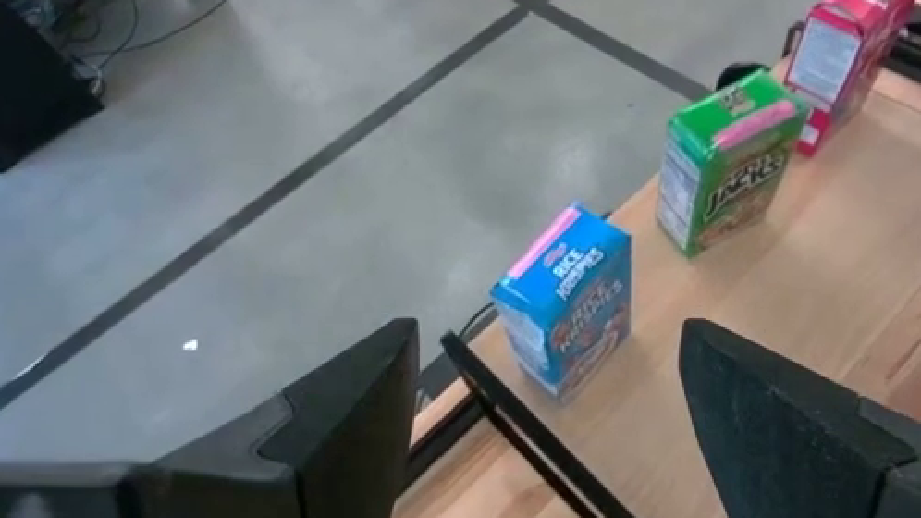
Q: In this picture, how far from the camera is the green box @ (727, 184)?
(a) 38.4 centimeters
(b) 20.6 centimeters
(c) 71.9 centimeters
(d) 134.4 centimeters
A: a
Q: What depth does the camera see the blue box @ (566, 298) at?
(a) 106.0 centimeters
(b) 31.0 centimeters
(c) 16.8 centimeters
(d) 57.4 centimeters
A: b
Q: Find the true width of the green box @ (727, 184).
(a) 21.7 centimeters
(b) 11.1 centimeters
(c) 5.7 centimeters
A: b
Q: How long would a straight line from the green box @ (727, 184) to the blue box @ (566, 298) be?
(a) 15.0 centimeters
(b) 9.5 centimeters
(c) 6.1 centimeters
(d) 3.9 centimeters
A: a
